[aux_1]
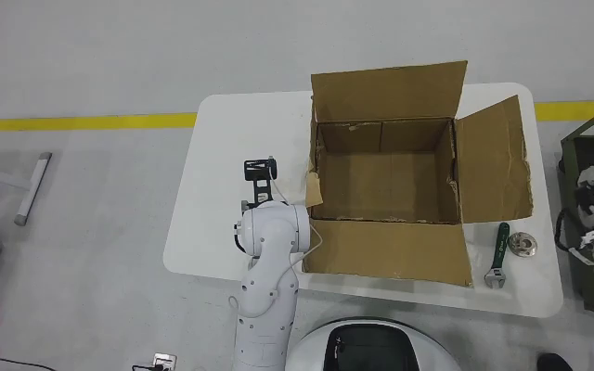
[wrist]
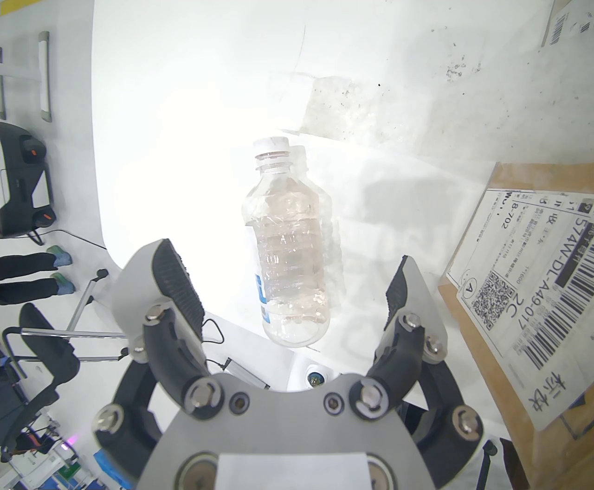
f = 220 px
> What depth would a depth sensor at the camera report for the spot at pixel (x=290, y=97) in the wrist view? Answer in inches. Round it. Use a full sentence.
The estimated depth of the spot at pixel (x=290, y=97) in the wrist view from the camera is 8 in.
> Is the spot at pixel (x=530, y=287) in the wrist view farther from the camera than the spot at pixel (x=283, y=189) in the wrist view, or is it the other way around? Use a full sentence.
As for the spot at pixel (x=530, y=287) in the wrist view and the spot at pixel (x=283, y=189) in the wrist view, the farther away is the spot at pixel (x=283, y=189) in the wrist view.
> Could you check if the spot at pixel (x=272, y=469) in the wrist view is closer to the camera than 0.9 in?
no
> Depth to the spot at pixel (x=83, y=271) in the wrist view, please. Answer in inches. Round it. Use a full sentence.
The spot at pixel (x=83, y=271) in the wrist view sits 59 in from the camera.
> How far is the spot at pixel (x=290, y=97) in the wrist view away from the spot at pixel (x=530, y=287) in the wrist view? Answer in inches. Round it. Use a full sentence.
The estimated distance from the spot at pixel (x=530, y=287) in the wrist view to the spot at pixel (x=290, y=97) in the wrist view is 8 in.
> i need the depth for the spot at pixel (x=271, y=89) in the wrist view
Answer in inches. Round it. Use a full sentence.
The range from the camera to the spot at pixel (x=271, y=89) in the wrist view is 8 in.
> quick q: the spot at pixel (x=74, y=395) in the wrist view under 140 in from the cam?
yes
